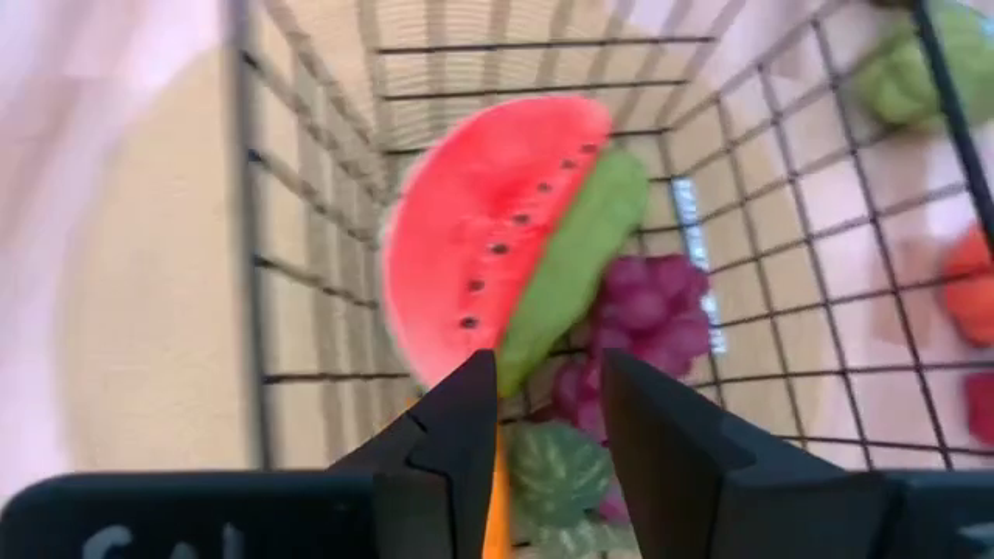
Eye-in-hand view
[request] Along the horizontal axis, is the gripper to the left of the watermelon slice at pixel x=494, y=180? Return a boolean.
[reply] false
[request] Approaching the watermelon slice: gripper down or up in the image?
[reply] up
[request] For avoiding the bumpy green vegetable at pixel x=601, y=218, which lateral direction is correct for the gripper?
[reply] left
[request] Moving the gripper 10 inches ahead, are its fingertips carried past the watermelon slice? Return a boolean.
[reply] true
